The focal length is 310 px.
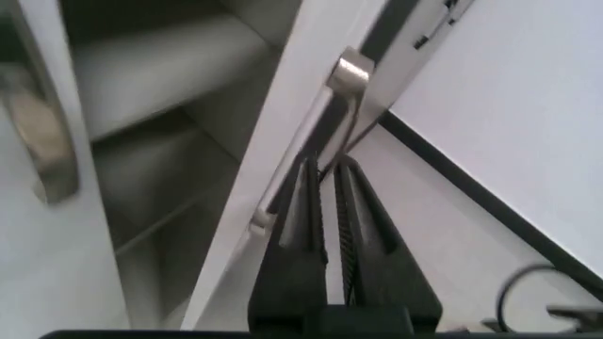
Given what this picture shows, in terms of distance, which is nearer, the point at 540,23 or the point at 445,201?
the point at 540,23

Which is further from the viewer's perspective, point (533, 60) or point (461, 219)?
point (461, 219)

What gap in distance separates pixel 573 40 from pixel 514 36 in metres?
0.11

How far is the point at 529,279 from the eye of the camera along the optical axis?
2.676ft

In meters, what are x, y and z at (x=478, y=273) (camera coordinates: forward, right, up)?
(0.812, 0.476, -0.263)

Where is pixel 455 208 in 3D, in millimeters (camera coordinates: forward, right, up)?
(873, 446, -97)

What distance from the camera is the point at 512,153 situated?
79.6 centimetres

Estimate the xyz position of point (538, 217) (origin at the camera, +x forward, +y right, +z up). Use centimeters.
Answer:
(81.2, 63.8, -11.5)

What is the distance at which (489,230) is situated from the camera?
84.6 centimetres

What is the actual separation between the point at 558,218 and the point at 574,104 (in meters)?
0.31

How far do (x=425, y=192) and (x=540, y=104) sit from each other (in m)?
0.35

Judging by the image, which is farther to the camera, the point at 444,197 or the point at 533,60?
the point at 444,197

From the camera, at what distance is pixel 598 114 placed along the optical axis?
672mm

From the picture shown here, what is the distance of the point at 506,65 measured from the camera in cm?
71.9

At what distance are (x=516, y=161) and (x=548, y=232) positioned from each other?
8.53 inches

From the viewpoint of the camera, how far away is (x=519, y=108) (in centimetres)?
74.2

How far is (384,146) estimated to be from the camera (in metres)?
0.94

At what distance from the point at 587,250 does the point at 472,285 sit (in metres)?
0.32

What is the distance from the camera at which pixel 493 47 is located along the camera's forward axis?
720 millimetres

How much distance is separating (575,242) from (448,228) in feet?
1.04

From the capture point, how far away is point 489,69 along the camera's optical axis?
743 millimetres
